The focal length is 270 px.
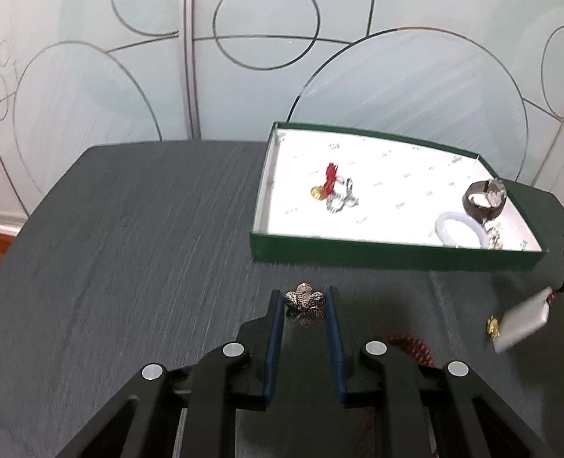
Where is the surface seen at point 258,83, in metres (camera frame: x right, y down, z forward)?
(-0.040, -0.217, 0.363)

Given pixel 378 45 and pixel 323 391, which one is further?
pixel 378 45

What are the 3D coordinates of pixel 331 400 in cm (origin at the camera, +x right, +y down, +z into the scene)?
(3.1, 11.3, 15.0)

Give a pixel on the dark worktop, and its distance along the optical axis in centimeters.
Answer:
[125, 244], 23.6 centimeters

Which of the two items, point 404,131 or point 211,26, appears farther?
point 404,131

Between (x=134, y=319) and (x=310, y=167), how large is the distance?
25.8 cm

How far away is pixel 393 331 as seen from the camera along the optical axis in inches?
7.25

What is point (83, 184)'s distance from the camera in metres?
0.303

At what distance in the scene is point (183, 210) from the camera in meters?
0.270

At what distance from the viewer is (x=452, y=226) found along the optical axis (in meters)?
0.267

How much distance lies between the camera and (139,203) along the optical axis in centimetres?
27.6

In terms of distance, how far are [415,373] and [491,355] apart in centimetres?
18.4

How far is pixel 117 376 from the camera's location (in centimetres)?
15.0

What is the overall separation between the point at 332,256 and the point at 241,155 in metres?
0.202

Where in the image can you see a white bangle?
[460,228]

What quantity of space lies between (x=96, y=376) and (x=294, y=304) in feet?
0.554

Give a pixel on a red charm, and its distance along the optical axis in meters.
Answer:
(331, 176), 0.296 meters

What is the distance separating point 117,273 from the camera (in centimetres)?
21.2

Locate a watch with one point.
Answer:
(483, 200)

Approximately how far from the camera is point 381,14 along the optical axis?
10.44 inches

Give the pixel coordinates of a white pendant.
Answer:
(521,323)

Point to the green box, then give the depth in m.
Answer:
(389, 251), 0.206 m

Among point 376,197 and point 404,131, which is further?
point 404,131
